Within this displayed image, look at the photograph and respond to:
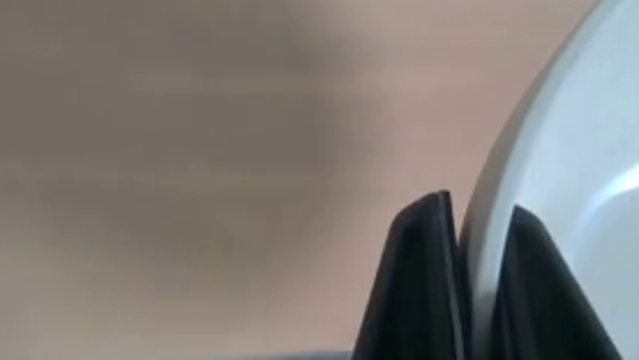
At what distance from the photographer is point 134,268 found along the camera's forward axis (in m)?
0.226

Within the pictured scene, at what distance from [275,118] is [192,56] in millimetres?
33

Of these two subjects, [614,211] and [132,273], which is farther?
[132,273]

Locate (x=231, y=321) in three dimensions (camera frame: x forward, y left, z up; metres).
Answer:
(0.229, 0.026, -0.043)

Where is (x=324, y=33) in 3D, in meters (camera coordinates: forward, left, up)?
(0.276, -0.003, 0.052)

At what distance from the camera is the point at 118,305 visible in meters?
0.221

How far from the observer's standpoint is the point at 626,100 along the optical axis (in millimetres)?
138

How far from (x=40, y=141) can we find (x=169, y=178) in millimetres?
37

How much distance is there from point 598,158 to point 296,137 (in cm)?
13.1

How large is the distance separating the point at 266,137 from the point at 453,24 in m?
0.095

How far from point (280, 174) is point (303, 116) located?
2.4 cm

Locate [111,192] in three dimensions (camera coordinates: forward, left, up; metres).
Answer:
(0.232, 0.061, -0.004)

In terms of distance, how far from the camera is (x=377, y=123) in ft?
0.890

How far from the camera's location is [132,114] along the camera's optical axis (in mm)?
242

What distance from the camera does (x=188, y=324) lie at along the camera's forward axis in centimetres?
22.5

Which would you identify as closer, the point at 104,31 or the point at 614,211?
the point at 614,211

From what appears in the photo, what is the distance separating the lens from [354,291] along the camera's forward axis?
0.806 feet

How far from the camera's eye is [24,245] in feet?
0.716

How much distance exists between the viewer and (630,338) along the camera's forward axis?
14.9 cm

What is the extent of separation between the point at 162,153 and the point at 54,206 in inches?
1.40
